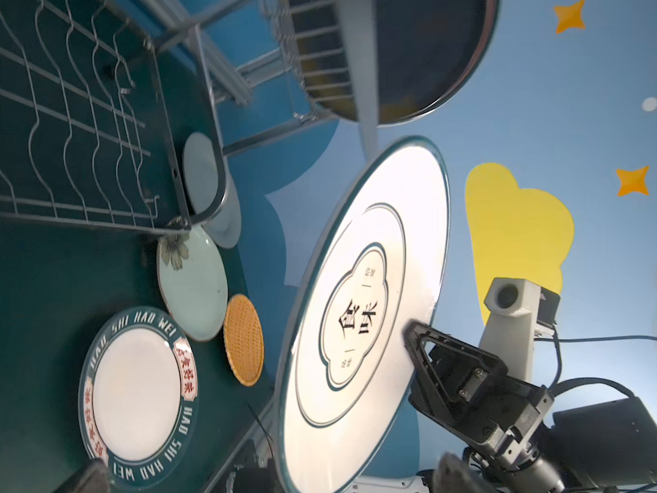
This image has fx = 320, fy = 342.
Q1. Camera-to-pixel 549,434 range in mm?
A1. Along the camera's viewing axis, pixel 549,434 is 307 mm out.

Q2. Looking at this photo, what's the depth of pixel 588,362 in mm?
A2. Seen from the camera, pixel 588,362 lies at a depth of 713 mm.

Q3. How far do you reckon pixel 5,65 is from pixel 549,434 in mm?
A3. A straight line from pixel 5,65 to pixel 549,434 would be 589 mm long.

